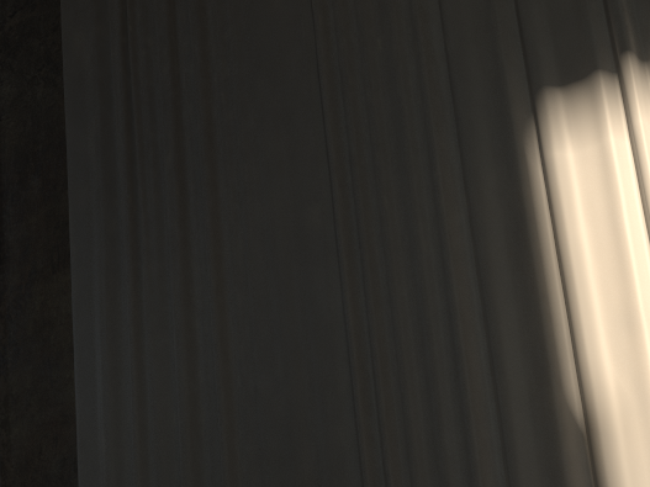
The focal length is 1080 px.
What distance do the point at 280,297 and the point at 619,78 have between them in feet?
8.95

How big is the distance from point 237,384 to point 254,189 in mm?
1446

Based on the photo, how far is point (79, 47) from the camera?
960cm

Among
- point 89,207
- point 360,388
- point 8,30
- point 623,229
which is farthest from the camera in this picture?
point 8,30

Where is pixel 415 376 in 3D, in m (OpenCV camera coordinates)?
(0.58, 0.87, 6.98)

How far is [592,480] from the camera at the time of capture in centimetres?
620

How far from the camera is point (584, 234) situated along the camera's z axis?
6.57 meters

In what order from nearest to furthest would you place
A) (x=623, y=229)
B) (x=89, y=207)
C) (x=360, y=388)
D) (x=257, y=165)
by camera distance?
(x=623, y=229) → (x=360, y=388) → (x=257, y=165) → (x=89, y=207)

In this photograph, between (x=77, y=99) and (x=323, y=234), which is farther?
(x=77, y=99)

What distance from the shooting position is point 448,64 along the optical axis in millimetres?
7513

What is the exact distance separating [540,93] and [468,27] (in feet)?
2.61

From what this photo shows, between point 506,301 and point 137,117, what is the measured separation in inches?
146

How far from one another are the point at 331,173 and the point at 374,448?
6.45 feet

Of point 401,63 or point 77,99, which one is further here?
point 77,99

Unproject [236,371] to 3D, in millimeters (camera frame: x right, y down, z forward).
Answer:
(-641, 929, 7833)

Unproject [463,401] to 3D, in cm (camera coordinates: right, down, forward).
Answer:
(86, 99, 668)

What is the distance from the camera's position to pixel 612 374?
6247 millimetres

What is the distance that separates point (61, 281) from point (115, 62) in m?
1.87

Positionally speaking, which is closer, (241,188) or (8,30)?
(241,188)

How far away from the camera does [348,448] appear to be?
23.4 feet

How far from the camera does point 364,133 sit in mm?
7720

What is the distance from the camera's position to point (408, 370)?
7.00 metres

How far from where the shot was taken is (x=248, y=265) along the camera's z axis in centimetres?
797
